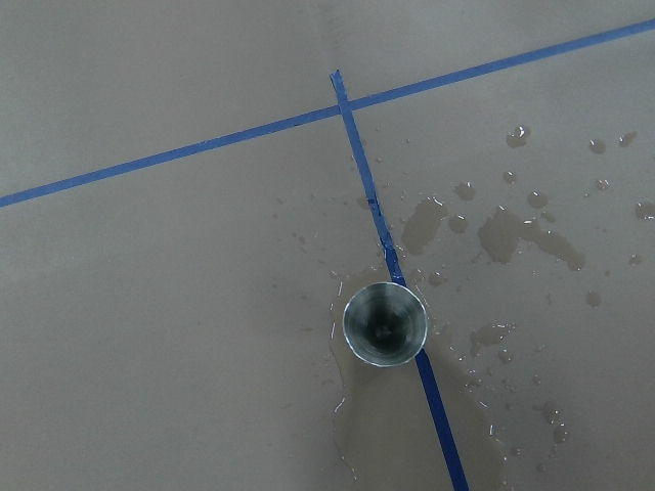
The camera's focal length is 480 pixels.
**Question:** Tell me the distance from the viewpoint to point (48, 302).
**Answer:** Looks like 16.2 in.

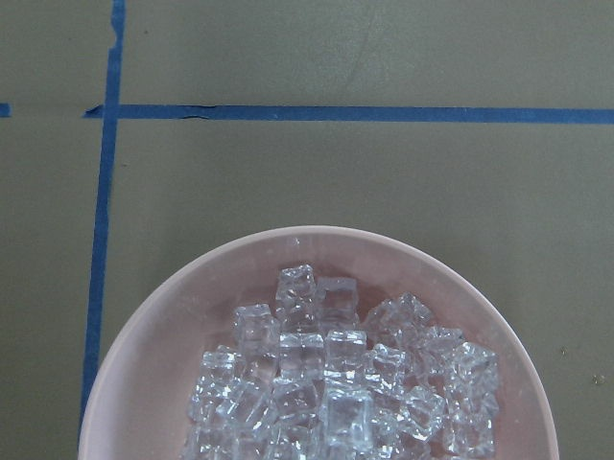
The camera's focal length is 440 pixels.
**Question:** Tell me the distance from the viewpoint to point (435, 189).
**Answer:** Looks like 11.7 in.

